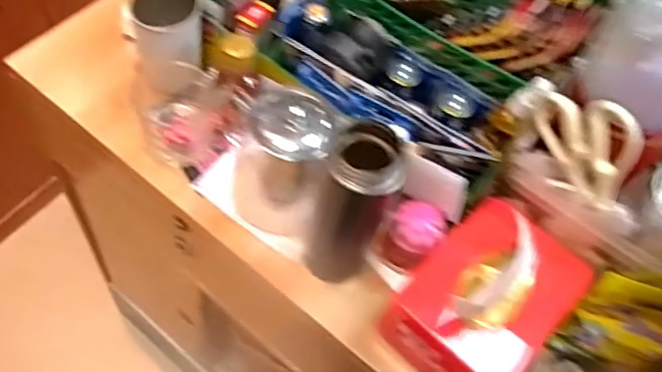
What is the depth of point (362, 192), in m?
0.486
